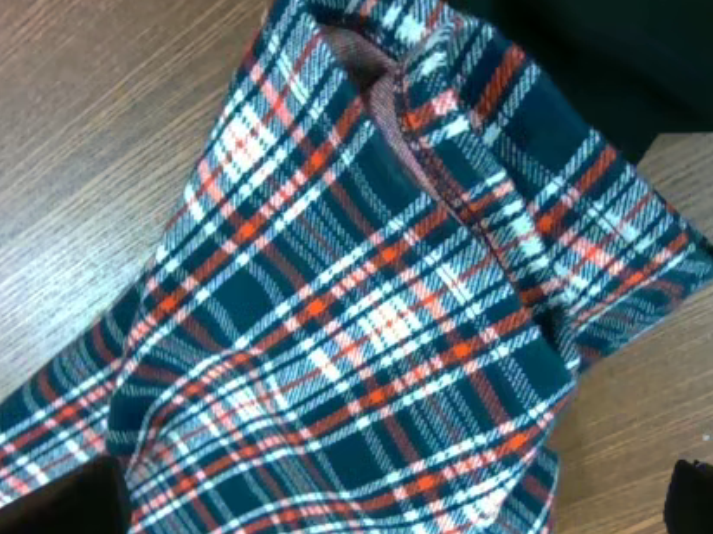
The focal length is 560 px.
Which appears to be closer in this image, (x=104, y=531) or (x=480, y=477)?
(x=104, y=531)

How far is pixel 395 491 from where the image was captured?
200 millimetres

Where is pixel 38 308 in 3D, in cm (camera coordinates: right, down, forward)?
(-15.0, 2.0, 28.1)

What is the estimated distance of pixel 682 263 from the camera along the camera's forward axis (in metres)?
0.168

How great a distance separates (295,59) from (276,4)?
0.68 inches

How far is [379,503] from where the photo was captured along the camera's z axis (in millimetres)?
206

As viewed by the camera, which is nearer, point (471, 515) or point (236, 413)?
point (471, 515)

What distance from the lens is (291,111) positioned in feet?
0.531

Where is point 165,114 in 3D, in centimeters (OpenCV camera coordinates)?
(-7.9, -6.4, 24.6)

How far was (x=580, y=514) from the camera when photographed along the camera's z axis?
253mm

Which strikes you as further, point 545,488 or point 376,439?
point 545,488

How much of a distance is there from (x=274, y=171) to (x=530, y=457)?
0.123m

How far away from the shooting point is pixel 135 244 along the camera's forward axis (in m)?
0.263

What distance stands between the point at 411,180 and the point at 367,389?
8.2 cm

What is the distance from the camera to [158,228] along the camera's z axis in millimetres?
259

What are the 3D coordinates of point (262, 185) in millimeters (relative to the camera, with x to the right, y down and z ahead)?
(-29, -25, 178)

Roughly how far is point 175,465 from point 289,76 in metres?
0.201

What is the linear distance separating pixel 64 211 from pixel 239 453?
135mm

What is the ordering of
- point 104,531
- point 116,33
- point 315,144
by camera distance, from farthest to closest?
point 116,33
point 315,144
point 104,531

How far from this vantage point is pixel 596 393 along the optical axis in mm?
237

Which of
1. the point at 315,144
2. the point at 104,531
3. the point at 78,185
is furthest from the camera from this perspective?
the point at 78,185

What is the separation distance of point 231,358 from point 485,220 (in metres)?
0.117

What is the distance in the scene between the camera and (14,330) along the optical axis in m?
0.287
